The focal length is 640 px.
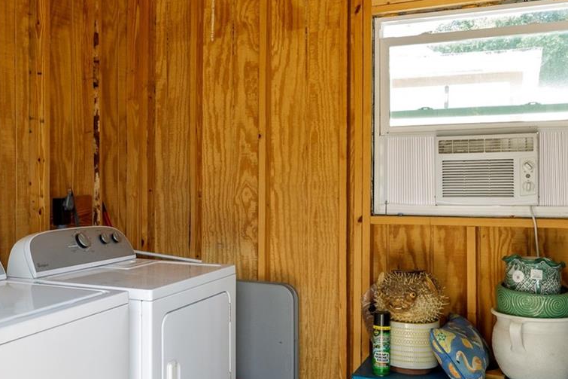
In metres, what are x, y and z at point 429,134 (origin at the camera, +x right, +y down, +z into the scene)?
(0.66, -0.26, 3.07)

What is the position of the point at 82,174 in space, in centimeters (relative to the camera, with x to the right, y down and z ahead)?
(-102, -8, 313)

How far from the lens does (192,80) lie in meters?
3.49

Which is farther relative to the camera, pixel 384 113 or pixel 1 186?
pixel 384 113

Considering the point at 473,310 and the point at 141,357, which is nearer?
the point at 141,357

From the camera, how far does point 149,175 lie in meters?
3.58

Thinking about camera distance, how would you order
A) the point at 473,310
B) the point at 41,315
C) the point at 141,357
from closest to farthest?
1. the point at 41,315
2. the point at 141,357
3. the point at 473,310

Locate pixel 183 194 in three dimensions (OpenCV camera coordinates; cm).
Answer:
(-57, 3, 355)

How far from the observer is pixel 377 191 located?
10.4 ft

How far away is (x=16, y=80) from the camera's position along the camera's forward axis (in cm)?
265

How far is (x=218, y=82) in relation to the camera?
3.47 m

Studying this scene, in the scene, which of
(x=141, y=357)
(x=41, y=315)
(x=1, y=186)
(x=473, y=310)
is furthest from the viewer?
(x=473, y=310)

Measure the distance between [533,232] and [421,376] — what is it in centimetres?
81

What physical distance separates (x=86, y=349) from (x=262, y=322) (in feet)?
5.18

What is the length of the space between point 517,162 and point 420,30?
2.52 ft

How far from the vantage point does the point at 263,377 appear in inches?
129

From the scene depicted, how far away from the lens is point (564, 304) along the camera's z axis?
2672 mm

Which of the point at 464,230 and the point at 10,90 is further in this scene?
the point at 464,230

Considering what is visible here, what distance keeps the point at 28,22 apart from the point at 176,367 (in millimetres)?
1640

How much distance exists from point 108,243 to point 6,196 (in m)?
0.49

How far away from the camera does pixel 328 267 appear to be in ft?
10.8

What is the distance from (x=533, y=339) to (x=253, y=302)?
1309 millimetres

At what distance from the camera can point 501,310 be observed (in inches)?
108
